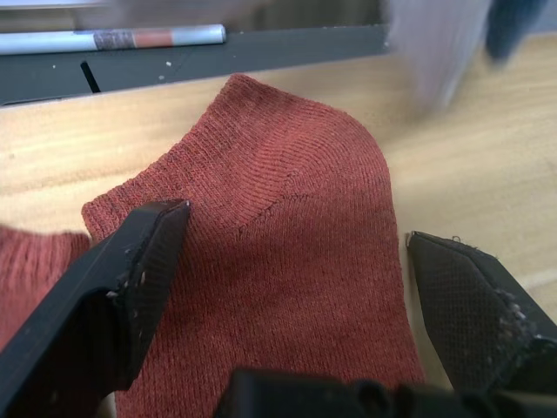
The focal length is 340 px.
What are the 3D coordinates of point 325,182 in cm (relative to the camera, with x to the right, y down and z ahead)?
(1.5, -0.7, 10.6)

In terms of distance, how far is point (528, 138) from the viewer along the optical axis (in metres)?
0.133

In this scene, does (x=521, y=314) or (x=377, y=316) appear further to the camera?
(x=377, y=316)

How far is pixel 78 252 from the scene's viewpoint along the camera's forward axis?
92mm

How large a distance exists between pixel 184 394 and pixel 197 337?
0.042 ft

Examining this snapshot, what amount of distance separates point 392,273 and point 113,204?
8.4 cm

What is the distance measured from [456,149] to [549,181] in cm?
3.5

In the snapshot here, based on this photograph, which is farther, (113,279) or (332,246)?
(332,246)

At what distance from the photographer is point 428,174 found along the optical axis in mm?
125

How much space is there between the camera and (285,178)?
4.24 inches

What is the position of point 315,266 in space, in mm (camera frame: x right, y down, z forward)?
(12, 18, 101)

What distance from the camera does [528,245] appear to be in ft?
0.374

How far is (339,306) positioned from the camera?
94mm

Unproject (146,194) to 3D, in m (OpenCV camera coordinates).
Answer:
(-0.041, -0.004, 0.106)

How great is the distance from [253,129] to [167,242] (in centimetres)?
5.2

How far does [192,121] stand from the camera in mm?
127

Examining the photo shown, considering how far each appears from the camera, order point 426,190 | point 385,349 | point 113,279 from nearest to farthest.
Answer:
point 113,279
point 385,349
point 426,190

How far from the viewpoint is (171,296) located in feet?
0.269

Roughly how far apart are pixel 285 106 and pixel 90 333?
87 millimetres

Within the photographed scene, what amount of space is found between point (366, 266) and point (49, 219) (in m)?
0.101

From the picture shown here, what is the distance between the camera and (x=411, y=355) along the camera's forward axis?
0.080 meters

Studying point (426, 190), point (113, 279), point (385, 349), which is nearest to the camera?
point (113, 279)

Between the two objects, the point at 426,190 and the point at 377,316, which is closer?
the point at 377,316
